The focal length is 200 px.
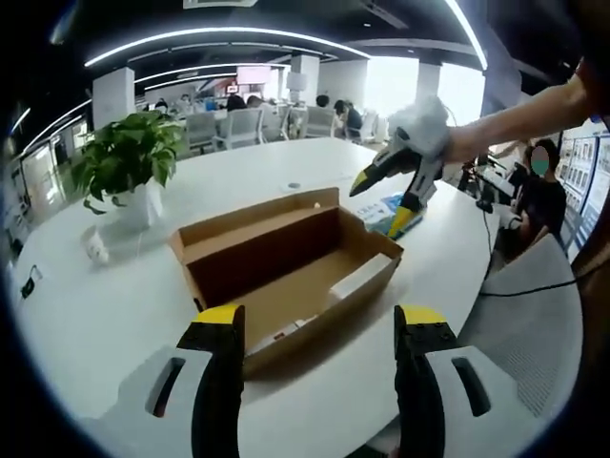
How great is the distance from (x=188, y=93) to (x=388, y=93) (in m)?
5.758

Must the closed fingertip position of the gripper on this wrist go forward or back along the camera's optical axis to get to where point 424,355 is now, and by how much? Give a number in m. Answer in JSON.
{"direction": "back", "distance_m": 0.067}

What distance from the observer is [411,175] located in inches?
33.54

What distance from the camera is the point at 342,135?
3371 millimetres

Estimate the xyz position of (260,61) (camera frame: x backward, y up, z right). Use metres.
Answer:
(-4.773, 5.105, -1.681)

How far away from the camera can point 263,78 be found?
9.045 feet

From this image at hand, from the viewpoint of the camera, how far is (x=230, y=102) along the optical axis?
1.940m

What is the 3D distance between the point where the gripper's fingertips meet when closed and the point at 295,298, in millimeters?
201

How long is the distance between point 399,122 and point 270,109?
265.3cm

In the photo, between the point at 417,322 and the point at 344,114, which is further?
the point at 344,114

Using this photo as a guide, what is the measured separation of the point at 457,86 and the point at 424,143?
5210 millimetres

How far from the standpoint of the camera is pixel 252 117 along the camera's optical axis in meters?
2.012

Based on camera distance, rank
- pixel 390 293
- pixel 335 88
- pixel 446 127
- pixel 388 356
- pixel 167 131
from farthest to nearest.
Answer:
1. pixel 335 88
2. pixel 167 131
3. pixel 390 293
4. pixel 388 356
5. pixel 446 127

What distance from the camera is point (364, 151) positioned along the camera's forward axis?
110.5cm

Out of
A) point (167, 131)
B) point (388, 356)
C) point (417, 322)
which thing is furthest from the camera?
point (167, 131)

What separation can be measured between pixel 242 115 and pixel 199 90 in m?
4.635

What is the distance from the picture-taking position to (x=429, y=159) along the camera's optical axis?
0.235 m

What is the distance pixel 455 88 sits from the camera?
304.3 cm

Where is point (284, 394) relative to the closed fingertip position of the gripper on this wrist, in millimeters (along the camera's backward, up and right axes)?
(-59, -166, -34)

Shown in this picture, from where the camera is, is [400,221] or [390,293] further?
[390,293]

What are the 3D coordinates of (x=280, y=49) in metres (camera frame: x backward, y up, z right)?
(-4.160, 4.955, -0.941)

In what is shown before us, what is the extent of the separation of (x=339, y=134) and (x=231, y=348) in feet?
11.986

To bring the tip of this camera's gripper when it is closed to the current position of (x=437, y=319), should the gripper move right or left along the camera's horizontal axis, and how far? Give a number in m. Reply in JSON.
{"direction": "right", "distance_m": 0.066}

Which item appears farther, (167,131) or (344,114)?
(344,114)

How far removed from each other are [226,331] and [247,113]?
2.334 metres

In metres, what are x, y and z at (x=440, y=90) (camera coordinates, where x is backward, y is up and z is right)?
(-3.348, 3.161, 3.053)

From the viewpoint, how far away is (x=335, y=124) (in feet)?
10.286
